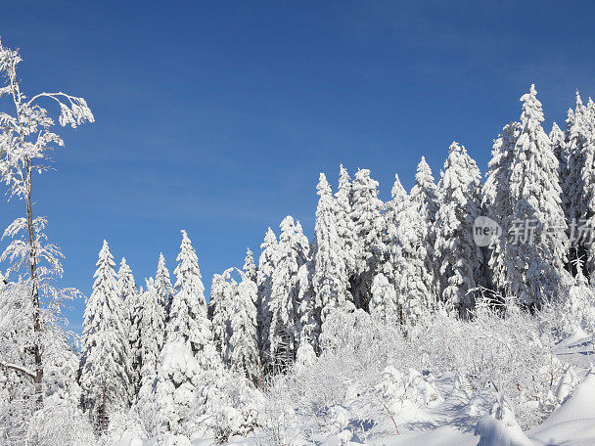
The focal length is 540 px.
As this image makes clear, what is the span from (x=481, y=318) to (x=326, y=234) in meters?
17.7

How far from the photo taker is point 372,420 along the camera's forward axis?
10867 mm

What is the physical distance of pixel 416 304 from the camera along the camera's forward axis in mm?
30545

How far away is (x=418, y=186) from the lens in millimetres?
34932

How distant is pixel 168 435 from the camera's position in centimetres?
894

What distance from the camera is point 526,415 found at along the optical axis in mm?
8331

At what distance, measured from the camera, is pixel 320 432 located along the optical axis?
37.0 ft

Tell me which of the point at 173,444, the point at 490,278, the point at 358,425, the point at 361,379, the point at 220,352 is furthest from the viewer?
the point at 220,352

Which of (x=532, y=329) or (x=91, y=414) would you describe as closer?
(x=532, y=329)

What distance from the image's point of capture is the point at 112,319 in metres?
36.5

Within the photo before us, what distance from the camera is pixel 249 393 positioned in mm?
13874

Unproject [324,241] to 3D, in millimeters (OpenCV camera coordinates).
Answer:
(1580, 1067, 31859)

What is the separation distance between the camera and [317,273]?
31550 millimetres

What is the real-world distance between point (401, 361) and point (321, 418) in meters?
3.72

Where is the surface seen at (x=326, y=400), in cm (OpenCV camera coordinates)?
(73, 450, 1371)

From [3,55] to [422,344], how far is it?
45.8 ft

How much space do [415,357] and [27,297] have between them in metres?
10.5

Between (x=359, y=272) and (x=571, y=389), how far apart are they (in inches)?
1042

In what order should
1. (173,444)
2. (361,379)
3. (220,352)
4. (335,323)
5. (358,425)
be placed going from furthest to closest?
(220,352) → (335,323) → (361,379) → (358,425) → (173,444)

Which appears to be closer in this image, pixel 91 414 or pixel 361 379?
pixel 361 379

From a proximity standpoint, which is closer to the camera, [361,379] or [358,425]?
[358,425]

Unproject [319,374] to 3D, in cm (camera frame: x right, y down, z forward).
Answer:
(64, 439, 1571)

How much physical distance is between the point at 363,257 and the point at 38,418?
25101 mm
